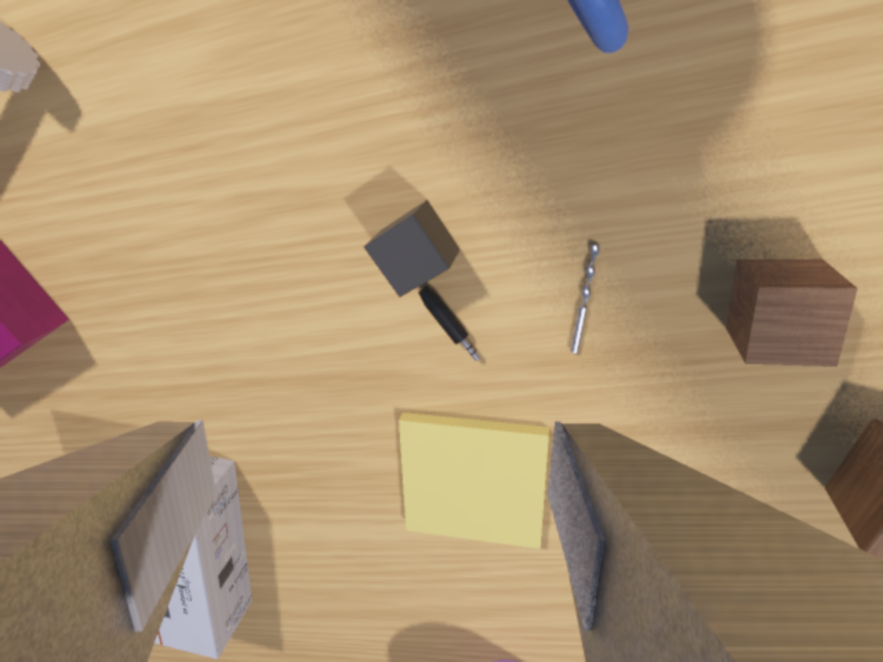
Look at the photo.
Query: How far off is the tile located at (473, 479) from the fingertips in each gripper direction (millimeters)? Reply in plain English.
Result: The tile located at (473, 479) is 31 mm to the right, 137 mm down and 173 mm forward.
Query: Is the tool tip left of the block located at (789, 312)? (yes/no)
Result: yes
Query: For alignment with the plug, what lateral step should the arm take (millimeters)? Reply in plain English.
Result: For the plug: 15 mm to the right.
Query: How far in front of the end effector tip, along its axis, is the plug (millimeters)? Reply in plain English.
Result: Something like 170 mm.
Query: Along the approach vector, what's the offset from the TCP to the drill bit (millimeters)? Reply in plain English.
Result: It's 160 mm.
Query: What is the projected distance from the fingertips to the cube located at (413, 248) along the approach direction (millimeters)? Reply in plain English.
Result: 150 mm more.
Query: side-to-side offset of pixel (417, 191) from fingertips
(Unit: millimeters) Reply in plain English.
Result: That's 2 mm to the right.
